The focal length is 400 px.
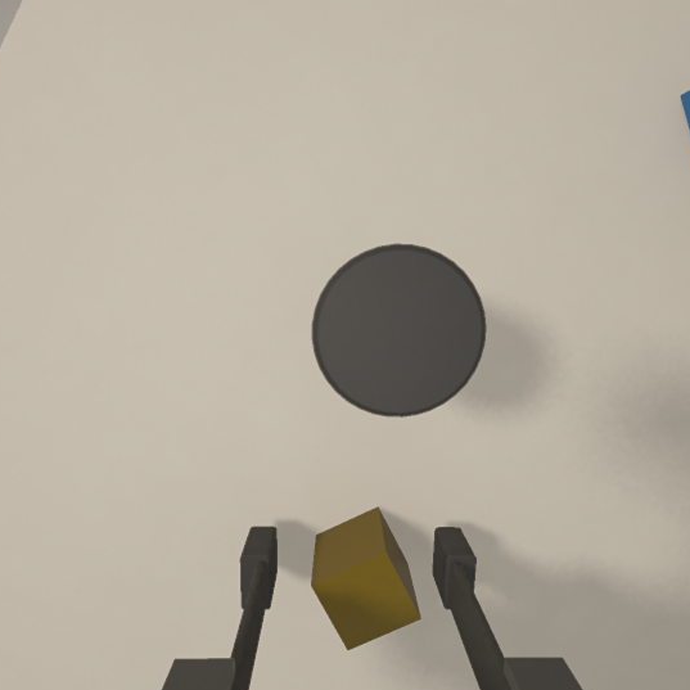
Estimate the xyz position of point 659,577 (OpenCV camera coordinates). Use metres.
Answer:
(0.124, 0.092, 0.158)

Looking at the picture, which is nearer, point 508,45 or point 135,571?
point 508,45

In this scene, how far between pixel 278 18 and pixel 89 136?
0.073m

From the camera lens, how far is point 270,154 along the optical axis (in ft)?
0.442

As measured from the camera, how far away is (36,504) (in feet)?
0.498

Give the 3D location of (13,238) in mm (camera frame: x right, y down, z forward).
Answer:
(-115, -37, 138)

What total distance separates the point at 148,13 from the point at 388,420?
15.7 centimetres

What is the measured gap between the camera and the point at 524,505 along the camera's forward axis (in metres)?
0.154

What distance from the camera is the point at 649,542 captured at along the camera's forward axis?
15.6 cm

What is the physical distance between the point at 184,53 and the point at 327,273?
0.274 ft

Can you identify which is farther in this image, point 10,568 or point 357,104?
point 10,568

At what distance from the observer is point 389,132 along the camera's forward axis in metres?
0.134

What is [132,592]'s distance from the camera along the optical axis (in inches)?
6.20

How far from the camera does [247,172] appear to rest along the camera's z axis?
136 mm

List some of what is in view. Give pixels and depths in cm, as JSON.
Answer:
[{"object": "cube", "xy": [362, 580], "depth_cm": 12.8}, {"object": "cylinder", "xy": [398, 330], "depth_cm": 8.0}]

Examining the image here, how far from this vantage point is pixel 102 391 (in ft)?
0.478

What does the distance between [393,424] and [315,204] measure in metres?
0.083
